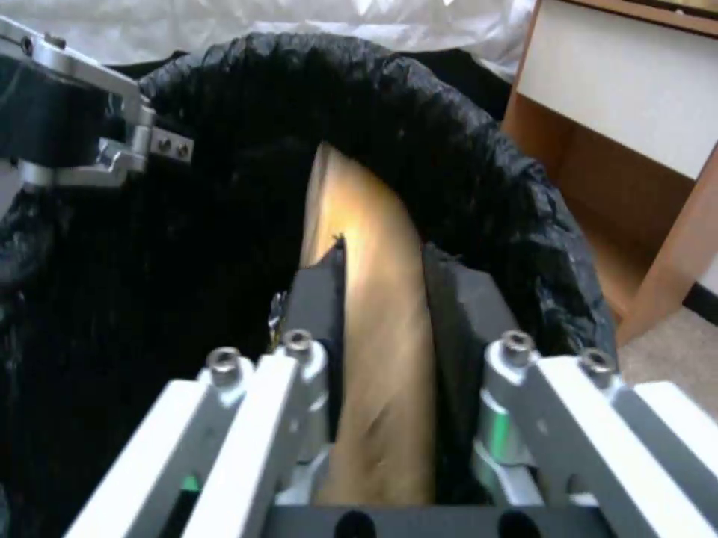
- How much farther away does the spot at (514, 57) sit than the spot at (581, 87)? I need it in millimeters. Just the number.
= 149
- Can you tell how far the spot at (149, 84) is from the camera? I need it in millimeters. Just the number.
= 190
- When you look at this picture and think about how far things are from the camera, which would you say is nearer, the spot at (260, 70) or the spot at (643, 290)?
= spot at (260, 70)
